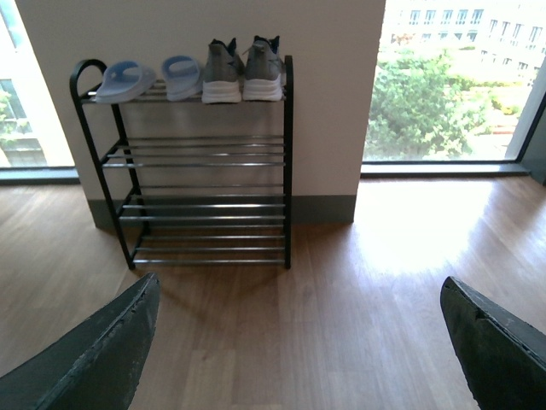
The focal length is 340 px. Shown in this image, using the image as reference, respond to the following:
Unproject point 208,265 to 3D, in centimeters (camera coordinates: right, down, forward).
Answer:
(-19.7, 17.1, 103.8)

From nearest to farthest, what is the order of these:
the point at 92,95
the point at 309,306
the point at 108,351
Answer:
the point at 108,351, the point at 92,95, the point at 309,306

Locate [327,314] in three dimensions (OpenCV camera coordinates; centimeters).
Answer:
(14.2, 27.9, 89.6)

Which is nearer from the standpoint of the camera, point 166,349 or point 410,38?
point 166,349

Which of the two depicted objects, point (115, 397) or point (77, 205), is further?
point (77, 205)

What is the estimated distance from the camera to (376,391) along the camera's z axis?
72.9cm

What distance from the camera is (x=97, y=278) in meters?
0.976

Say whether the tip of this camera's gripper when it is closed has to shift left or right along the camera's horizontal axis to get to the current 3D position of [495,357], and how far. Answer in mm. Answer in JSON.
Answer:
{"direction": "right", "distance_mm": 43}

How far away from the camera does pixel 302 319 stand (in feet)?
2.899

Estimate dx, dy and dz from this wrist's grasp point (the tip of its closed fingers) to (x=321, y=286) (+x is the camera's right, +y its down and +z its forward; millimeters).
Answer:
(130, 200, 878)

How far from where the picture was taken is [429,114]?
4.616 feet

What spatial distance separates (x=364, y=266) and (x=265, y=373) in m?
0.459

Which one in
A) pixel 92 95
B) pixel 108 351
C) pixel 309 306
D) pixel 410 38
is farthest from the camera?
pixel 410 38

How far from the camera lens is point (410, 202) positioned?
136.0 centimetres

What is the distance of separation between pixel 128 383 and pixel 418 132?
5.123ft

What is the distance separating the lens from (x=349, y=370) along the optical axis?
2.524 ft

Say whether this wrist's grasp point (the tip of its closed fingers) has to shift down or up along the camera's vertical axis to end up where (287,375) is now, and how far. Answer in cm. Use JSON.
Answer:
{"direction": "down", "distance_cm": 35.2}

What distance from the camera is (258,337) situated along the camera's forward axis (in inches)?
33.14

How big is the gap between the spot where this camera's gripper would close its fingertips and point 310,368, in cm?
76.0

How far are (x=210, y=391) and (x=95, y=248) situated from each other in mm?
620

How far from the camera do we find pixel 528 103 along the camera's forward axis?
1.393m

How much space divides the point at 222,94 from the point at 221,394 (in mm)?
640

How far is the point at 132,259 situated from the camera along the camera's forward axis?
3.300 feet

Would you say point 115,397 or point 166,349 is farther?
point 166,349

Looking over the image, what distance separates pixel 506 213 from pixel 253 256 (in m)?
1.002

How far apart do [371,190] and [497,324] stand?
1.408 m

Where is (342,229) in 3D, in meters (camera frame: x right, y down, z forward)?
(0.245, 0.072, 1.206)
